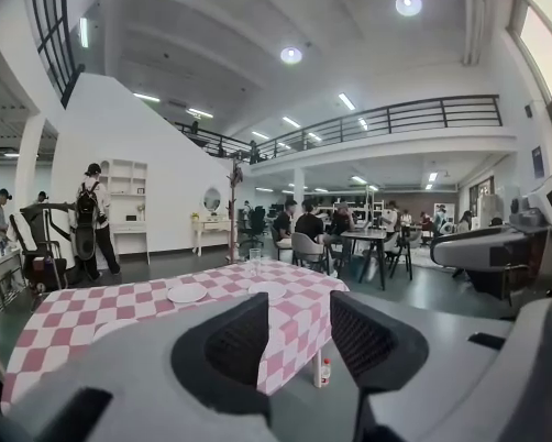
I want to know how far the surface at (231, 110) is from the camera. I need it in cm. approx. 710 cm
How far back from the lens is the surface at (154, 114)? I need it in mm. approx. 2865 mm
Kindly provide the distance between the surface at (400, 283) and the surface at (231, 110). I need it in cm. approx. 909 cm
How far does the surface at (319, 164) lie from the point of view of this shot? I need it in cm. approx. 437 cm
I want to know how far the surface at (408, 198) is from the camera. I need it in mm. approx. 5598 mm
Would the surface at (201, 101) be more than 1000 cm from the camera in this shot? no
